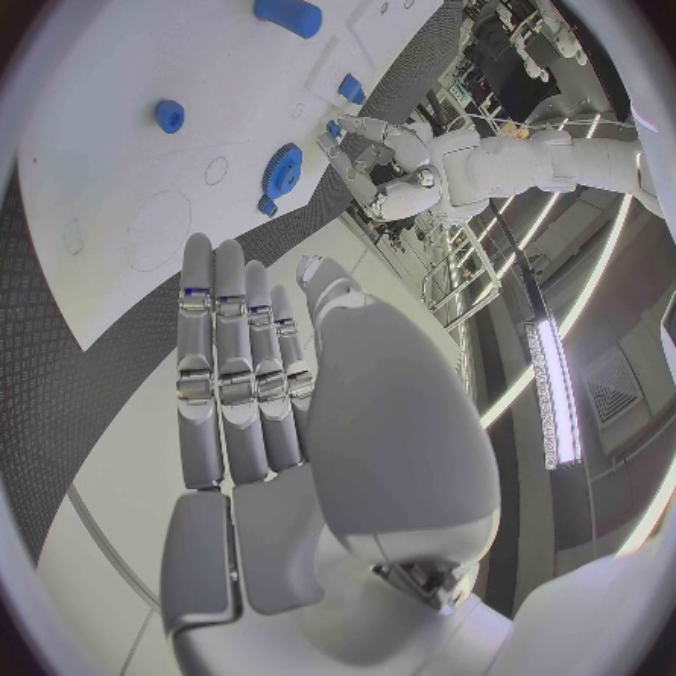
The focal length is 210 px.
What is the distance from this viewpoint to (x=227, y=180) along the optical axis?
0.503 feet

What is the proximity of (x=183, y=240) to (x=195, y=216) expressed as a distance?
0.02 m

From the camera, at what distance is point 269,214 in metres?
0.23

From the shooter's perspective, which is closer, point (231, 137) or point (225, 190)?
point (231, 137)

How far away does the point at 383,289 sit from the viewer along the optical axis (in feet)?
3.69

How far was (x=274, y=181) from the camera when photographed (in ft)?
0.66

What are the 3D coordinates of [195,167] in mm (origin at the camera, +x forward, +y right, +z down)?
(112, -110, -105)

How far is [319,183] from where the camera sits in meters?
0.35

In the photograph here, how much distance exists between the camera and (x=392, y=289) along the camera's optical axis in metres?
1.15

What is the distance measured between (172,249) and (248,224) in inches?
4.60

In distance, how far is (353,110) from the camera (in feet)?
0.77

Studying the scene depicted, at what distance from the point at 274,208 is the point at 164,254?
14.0 centimetres

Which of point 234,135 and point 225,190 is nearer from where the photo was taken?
point 234,135

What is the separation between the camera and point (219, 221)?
184 mm

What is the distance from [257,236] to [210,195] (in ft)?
0.48

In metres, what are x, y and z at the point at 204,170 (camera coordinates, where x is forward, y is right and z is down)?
(0.122, -0.108, -0.109)

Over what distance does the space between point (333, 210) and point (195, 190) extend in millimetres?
530

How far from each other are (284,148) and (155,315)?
0.691 feet

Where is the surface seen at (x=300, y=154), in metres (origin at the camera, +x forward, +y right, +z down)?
(0.203, -0.045, -0.176)

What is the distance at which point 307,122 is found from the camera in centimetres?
18.3
